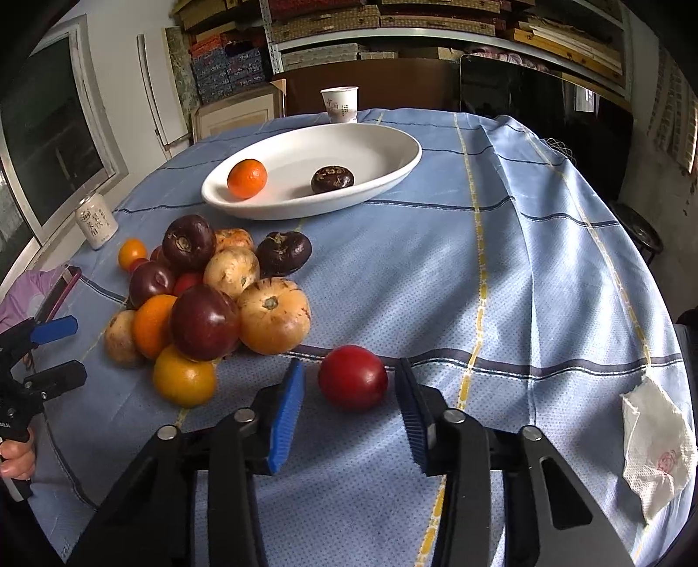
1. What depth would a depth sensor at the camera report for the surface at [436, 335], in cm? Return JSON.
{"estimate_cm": 14.3}
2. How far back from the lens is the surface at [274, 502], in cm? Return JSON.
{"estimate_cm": 9.5}
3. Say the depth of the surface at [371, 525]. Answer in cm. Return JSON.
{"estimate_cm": 8.6}
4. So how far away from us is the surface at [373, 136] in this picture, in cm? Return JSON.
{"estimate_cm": 32.7}
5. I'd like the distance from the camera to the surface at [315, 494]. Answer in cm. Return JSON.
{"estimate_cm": 9.8}
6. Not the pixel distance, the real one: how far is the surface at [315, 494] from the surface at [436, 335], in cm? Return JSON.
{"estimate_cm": 10.5}
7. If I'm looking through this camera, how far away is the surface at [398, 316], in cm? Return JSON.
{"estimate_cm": 16.1}
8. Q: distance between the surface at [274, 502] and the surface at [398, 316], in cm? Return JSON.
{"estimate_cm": 12.5}
